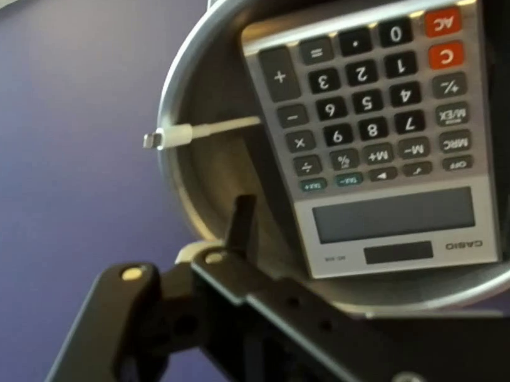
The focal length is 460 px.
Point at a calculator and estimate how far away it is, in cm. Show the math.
Location: (366, 63)
Endpoints: (268, 135), (488, 115)
Size in the image = sqrt((488 - 268)**2 + (135 - 115)**2) = 221 px
True size ~ 10.3 cm
Distance from the camera = focal length * true size / size in the image = 460 * 10.3 / 221 = 21.4 cm
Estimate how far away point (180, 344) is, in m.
0.116
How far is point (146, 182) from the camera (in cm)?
36.2
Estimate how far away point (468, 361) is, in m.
0.084
